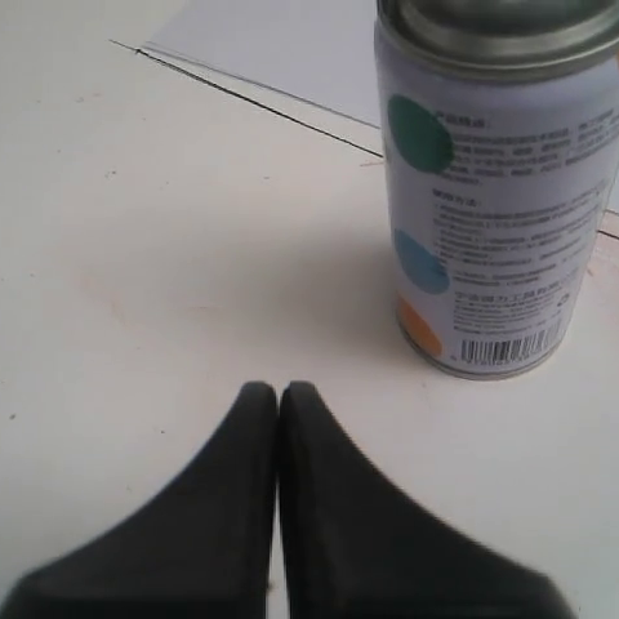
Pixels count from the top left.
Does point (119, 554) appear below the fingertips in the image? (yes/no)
Yes.

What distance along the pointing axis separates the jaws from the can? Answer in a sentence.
I'd say 3.0 cm.

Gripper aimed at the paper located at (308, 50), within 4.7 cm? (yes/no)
No.

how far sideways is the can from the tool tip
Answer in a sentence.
It's 4.7 cm to the right.

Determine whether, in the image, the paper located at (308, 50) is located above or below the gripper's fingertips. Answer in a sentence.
In the image, the paper located at (308, 50) is above the gripper's fingertips.

